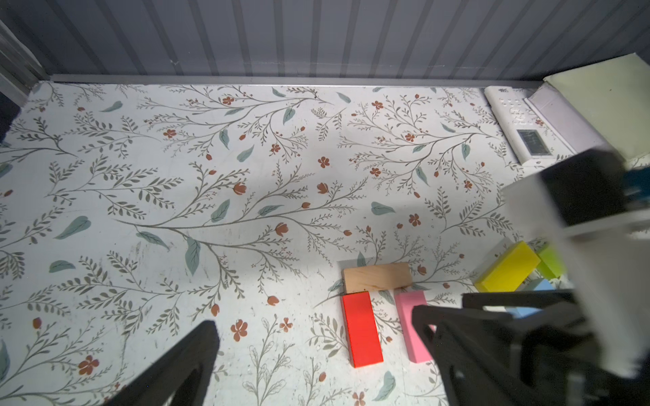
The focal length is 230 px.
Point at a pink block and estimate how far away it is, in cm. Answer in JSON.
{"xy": [403, 298], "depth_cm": 24.2}
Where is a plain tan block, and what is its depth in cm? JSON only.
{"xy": [371, 278], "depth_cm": 24.7}
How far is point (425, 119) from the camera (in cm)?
38.1
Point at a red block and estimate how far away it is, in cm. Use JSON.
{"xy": [357, 305], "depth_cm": 23.3}
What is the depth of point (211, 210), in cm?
27.3
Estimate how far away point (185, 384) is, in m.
0.077
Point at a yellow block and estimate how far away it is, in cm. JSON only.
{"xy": [515, 264], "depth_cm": 27.4}
